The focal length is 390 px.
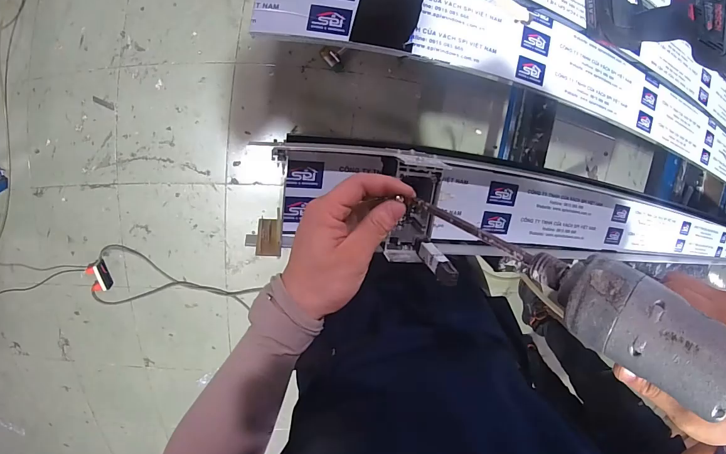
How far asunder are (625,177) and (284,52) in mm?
1599

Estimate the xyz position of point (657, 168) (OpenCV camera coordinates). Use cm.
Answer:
(66.0, -15.6, 67.9)

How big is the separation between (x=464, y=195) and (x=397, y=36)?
205 millimetres

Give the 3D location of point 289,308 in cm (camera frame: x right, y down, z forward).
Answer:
(-5.9, 6.3, 29.8)

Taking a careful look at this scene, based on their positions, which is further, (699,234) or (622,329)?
(699,234)

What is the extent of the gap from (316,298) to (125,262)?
4.048ft

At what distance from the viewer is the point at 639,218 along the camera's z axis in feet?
1.785

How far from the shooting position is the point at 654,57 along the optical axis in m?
0.437

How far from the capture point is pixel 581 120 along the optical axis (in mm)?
1408

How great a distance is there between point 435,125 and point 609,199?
835 mm

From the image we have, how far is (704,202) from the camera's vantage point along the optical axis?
2.454ft

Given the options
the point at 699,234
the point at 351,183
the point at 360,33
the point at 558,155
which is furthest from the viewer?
the point at 558,155

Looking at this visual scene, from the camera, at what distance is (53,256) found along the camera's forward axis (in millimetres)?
1117

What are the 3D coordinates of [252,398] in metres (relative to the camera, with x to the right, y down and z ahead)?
(-0.095, 0.142, 0.291)

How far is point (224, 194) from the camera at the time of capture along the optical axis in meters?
1.224

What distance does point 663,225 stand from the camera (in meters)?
0.566

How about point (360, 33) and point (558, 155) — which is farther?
point (558, 155)

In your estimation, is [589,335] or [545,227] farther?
[545,227]

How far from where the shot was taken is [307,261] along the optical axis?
11.82 inches

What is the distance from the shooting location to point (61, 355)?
4.152ft

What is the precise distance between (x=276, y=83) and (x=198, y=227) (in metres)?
0.546

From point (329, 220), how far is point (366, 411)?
152 millimetres

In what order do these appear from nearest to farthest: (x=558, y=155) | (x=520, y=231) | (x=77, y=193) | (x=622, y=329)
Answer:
1. (x=622, y=329)
2. (x=520, y=231)
3. (x=77, y=193)
4. (x=558, y=155)
